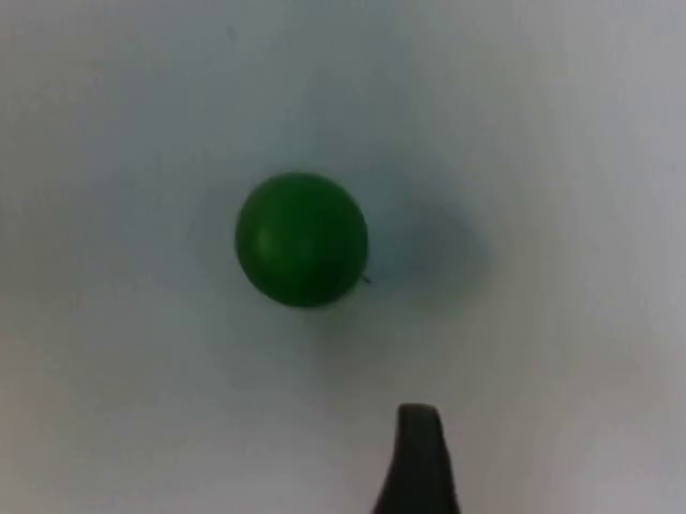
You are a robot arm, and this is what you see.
Operator: Width of the ball greater than 1.2 inches?
(a) Yes
(b) No
Robot: a
